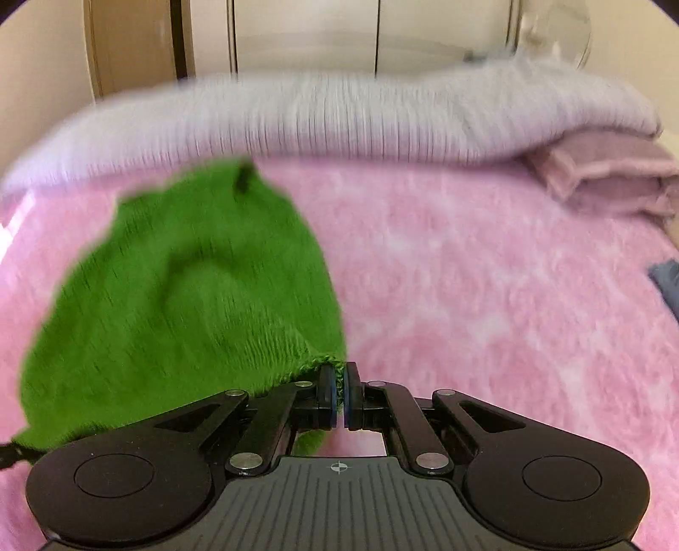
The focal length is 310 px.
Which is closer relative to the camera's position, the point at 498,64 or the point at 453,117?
the point at 453,117

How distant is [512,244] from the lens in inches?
14.29

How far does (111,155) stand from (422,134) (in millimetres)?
721

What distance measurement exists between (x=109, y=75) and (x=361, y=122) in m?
2.28

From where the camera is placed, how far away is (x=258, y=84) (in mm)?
574

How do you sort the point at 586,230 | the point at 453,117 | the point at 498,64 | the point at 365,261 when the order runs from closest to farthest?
the point at 365,261 → the point at 586,230 → the point at 453,117 → the point at 498,64

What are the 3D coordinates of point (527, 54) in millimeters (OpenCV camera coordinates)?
(616, -776, 664)

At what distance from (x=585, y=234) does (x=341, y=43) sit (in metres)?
1.80

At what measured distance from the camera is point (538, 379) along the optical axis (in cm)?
22.2

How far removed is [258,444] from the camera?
0.207 ft

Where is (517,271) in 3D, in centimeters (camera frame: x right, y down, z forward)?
(20.8, -2.6, 32.5)

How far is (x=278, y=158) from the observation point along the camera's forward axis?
1.728ft

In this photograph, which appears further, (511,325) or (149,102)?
(149,102)

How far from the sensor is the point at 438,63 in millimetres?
1496

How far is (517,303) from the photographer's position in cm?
28.9

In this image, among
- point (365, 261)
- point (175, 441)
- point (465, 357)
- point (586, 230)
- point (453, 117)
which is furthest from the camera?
point (453, 117)

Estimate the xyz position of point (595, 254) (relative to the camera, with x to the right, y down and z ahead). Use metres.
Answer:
(0.390, -0.059, 0.359)

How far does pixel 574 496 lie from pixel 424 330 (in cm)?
22.9

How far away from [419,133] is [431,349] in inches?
18.50

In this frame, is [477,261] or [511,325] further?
[477,261]

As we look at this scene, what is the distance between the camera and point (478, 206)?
16.73 inches

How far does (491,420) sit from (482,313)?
0.23 m

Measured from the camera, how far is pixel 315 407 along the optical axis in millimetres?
90
